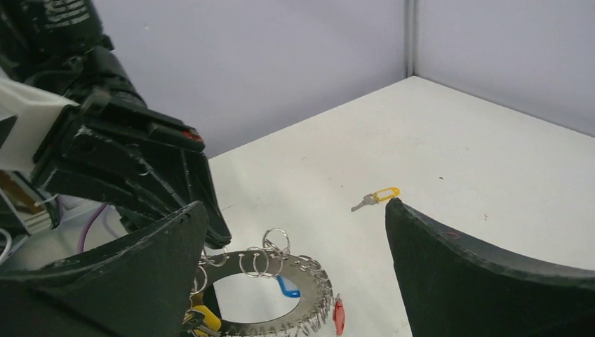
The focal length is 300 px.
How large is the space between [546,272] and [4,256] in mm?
813

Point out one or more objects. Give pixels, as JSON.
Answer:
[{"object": "keyring", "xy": [313, 292]}]

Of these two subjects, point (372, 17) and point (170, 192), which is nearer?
point (170, 192)

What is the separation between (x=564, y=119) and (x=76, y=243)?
3.271ft

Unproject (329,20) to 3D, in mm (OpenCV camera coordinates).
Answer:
(79, -382, 762)

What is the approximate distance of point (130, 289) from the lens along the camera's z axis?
81mm

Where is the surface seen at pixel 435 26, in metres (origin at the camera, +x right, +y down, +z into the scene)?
(0.357, -0.377, 0.783)

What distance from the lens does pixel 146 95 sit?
2.213ft

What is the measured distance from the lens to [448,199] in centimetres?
49.5

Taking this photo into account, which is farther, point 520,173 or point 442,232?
point 520,173

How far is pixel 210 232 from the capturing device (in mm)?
223

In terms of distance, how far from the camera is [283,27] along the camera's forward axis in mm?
725

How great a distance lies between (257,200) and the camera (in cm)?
59.2

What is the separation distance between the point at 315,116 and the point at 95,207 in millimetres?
573

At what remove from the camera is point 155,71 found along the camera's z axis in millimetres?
660

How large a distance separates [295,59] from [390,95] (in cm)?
27.2

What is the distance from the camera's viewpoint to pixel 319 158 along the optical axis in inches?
25.88

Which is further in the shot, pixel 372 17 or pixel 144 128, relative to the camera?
pixel 372 17
